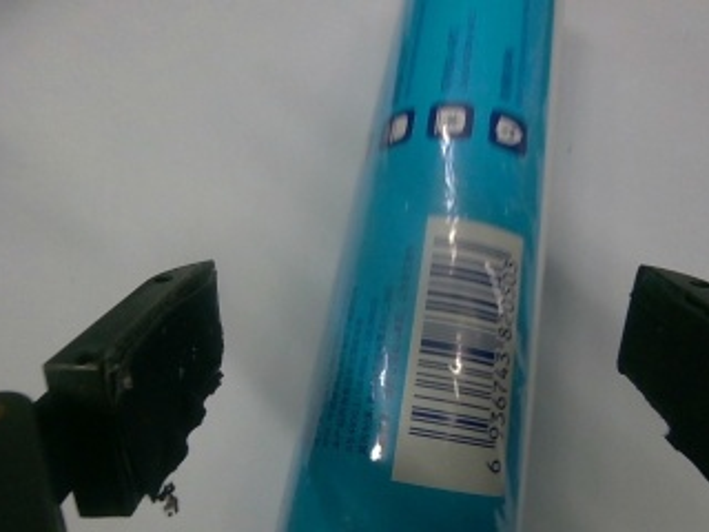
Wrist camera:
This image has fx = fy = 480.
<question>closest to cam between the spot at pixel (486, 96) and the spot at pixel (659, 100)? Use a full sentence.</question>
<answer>When the spot at pixel (486, 96) and the spot at pixel (659, 100) are compared by distance to the camera, the closer is the spot at pixel (486, 96).</answer>
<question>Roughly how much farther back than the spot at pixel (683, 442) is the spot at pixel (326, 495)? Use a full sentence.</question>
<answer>Along the depth axis, the spot at pixel (326, 495) lies beyond the spot at pixel (683, 442) by 1.0 inches.</answer>
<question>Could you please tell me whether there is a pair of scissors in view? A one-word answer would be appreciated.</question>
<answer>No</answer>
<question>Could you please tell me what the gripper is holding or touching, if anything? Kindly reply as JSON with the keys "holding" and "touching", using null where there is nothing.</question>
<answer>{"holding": null, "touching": null}</answer>
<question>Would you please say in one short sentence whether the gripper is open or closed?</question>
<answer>The gripper is open.</answer>
